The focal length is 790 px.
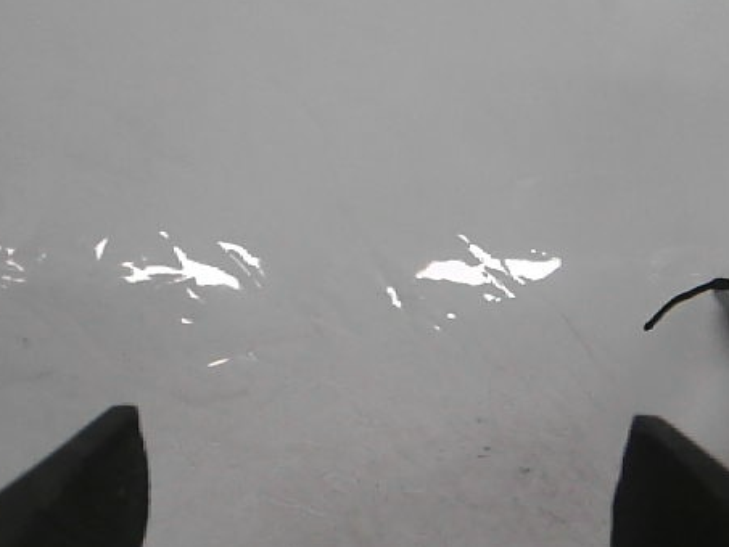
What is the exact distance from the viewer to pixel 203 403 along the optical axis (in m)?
0.224

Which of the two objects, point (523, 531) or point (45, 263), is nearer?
point (45, 263)

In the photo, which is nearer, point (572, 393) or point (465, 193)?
point (465, 193)

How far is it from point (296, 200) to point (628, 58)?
134 millimetres

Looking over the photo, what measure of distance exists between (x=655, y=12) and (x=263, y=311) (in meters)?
0.177

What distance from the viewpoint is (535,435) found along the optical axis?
0.273 m

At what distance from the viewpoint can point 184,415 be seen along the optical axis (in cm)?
22.1

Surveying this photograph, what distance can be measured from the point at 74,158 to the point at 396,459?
13.0 centimetres

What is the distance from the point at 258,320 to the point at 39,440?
0.206 feet

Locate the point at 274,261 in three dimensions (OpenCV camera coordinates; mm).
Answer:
(-26, -4, 228)

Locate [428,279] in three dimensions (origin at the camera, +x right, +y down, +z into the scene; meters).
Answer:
(0.020, 0.002, 0.250)

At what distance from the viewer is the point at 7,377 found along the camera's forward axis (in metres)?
0.201

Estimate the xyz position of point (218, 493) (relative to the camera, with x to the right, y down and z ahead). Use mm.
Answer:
(-41, 62, 228)

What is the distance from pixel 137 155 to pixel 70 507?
0.137 m

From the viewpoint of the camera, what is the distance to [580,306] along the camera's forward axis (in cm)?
27.6

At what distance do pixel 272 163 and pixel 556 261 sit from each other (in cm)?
10.6

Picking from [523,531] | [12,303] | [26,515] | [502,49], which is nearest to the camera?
[26,515]

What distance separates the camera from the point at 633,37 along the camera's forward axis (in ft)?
0.907

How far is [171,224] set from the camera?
214mm

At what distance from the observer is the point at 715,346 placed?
0.306 meters

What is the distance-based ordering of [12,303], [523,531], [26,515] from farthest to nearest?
[523,531] > [12,303] > [26,515]

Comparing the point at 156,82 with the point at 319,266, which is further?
the point at 319,266

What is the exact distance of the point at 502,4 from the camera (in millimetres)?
253
